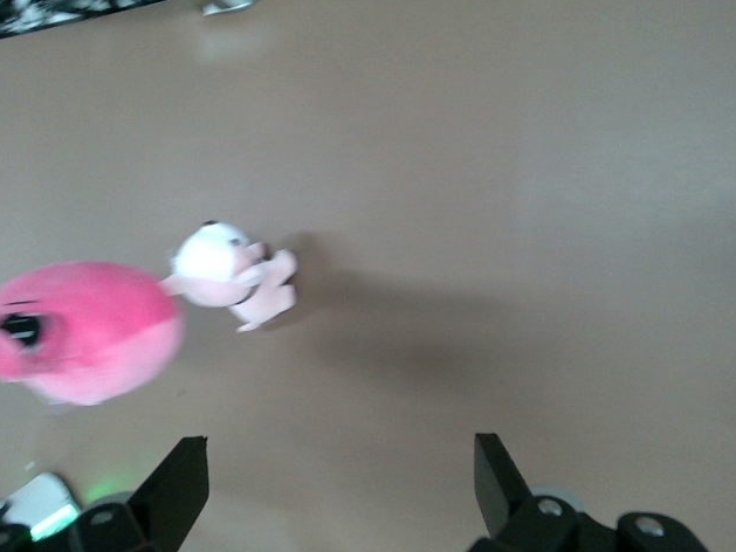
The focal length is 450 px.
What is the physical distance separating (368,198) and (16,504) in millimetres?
977

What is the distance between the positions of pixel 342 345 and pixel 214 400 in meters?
0.286

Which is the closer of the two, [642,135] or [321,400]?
[642,135]

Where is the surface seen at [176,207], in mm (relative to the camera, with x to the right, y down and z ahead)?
(-340, -121, 802)

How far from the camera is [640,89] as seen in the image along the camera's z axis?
51.1 centimetres

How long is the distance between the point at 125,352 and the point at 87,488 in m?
0.853

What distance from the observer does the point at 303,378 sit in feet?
2.399

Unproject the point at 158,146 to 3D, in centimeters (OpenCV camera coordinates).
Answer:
(-37.2, -23.0, 80.4)

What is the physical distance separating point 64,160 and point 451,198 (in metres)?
0.789

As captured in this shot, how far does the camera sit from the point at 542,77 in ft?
1.805

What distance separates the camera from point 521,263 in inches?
22.90

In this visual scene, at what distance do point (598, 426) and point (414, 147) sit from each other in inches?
17.09

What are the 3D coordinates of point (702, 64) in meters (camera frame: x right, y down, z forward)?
(0.365, -0.230, 0.487)

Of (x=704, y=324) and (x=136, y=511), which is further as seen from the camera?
(x=704, y=324)

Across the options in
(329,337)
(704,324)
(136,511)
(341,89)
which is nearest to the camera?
(136,511)

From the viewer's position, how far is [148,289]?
15.22 inches

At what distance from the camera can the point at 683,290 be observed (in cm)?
51.4

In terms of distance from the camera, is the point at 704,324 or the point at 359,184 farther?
the point at 359,184

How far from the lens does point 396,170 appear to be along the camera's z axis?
635 millimetres

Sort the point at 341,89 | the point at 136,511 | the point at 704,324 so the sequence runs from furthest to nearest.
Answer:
the point at 341,89 → the point at 704,324 → the point at 136,511

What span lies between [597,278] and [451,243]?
0.186 metres

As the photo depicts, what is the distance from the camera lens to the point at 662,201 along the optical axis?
513 millimetres

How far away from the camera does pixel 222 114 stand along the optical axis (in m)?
0.742
